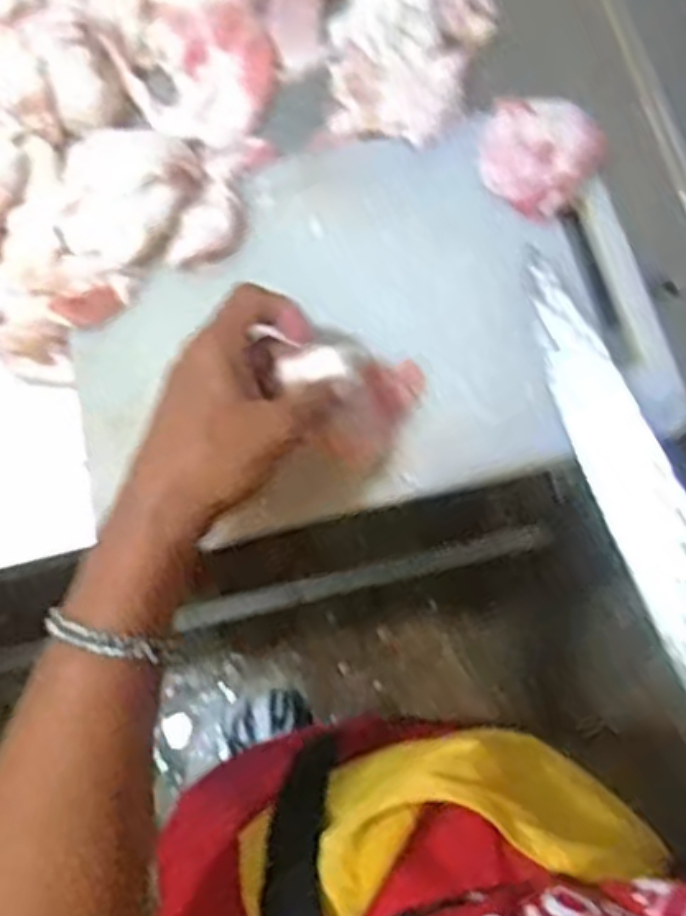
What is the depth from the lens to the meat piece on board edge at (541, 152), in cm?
62.6
